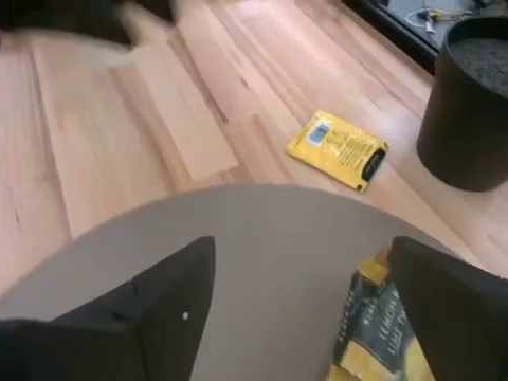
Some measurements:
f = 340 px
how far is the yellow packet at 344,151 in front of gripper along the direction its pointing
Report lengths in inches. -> 8 in
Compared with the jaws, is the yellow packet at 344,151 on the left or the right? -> right
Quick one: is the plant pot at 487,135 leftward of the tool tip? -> no
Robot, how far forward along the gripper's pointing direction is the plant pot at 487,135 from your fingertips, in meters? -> 0.14 m
